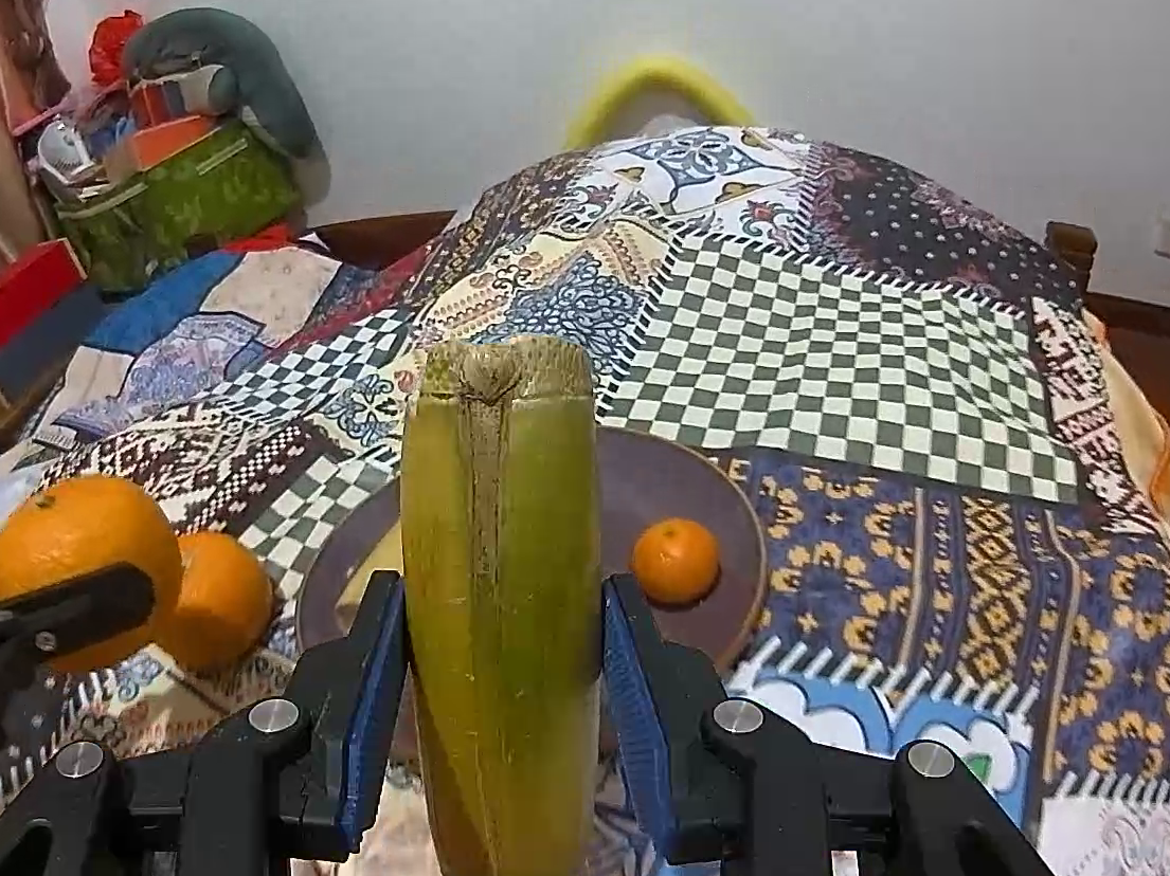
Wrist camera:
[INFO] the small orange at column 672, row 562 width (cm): 3
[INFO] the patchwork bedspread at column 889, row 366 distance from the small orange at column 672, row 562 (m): 0.19
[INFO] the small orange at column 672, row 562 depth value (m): 0.23
